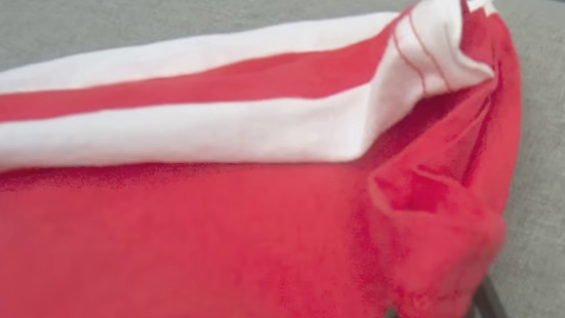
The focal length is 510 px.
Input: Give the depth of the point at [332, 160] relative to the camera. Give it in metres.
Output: roughly 0.153 metres
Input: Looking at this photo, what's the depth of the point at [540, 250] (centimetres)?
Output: roughly 12.3 centimetres
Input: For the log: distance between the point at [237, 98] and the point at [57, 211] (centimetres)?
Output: roughly 6.2 centimetres
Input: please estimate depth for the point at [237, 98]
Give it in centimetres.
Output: roughly 17.1 centimetres
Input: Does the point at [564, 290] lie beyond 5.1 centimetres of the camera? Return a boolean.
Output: true
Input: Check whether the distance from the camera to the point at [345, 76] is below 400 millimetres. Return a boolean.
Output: true
